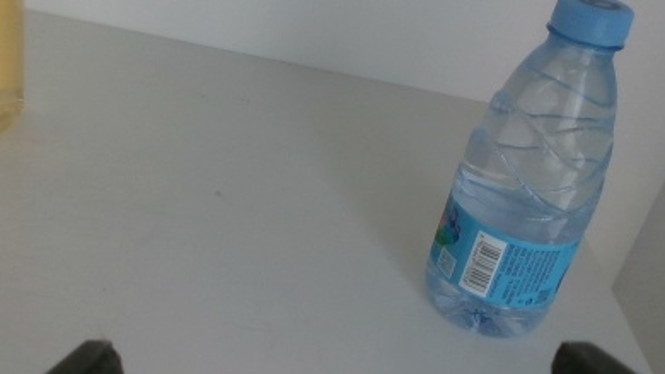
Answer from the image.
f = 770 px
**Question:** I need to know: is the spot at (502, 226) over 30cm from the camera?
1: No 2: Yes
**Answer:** 2

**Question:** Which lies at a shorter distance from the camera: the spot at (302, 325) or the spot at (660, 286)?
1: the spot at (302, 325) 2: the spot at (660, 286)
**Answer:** 1

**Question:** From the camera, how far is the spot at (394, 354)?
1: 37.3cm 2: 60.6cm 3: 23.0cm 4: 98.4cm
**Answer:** 1

